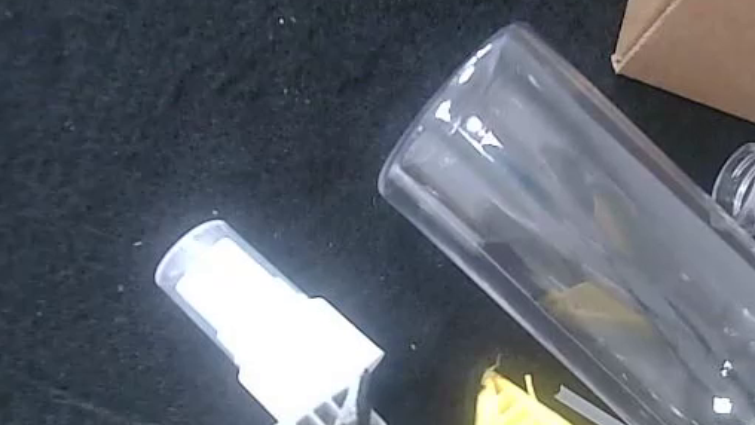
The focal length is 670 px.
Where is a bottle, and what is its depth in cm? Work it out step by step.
Position in the image: (520, 171)
Edges: (583, 378), (730, 220)
Size in pixels = sqrt((730 - 583)^2 + (378 - 220)^2) = 216 px
Real size ≈ 4.0 cm
Depth = focal length * real size / size in pixels = 670 * 4.0 / 216 = 12.4 cm
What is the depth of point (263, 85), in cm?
15.3
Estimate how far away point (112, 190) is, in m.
0.14
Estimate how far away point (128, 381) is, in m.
0.14
